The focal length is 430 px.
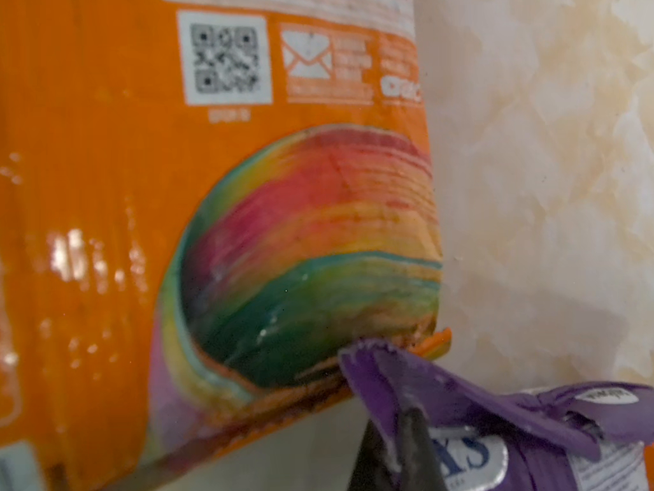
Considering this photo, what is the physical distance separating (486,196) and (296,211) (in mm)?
79

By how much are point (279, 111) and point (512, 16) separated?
99 millimetres

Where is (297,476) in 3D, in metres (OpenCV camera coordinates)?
(-0.006, 0.050, 0.113)

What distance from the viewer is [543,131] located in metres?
0.130

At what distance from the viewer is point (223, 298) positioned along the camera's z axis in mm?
66

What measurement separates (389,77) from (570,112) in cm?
9.6

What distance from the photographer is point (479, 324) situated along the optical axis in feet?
0.425

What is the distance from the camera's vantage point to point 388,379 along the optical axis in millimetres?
85

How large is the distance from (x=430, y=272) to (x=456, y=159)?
47mm

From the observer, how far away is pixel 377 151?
7.4 centimetres

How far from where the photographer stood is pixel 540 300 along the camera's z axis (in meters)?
0.138

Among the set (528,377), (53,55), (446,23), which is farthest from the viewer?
(528,377)

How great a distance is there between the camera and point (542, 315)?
13.9cm

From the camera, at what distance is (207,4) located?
6.0 cm

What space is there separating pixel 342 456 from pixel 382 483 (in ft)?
0.141

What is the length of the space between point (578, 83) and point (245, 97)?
12.7 cm

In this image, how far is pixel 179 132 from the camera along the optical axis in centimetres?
6.0

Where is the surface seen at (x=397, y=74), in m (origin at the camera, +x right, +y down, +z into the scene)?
(0.013, -0.030, 0.076)

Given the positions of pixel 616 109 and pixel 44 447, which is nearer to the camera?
pixel 44 447

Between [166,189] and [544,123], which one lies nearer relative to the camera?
[166,189]

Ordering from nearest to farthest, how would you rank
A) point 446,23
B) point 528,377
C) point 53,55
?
point 53,55 < point 446,23 < point 528,377

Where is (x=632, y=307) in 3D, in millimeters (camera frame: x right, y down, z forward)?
(121, 23, 157)

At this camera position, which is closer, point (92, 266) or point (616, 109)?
point (92, 266)
